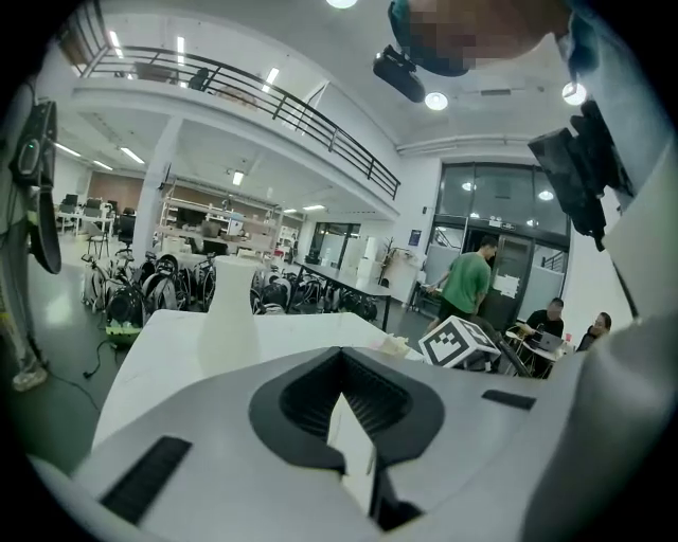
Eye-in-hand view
What's the distance from my viewpoint to the surface at column 260, row 256? Reply in plain English.
The surface at column 260, row 256 has a depth from the camera of 3.17 m.

is the surface at column 455, row 253 more distant from the lens than the surface at column 349, row 230
Yes or no?
no

Can you measure the surface at column 405, row 263 to the surface at column 389, row 315? Reply in plain English.
Measured in 3D, the distance from the surface at column 405, row 263 to the surface at column 389, row 315 is 1.68 m.

Am I right that the surface at column 405, row 263 is closer to the camera than the surface at column 232, row 322, or not? Yes or no?
no

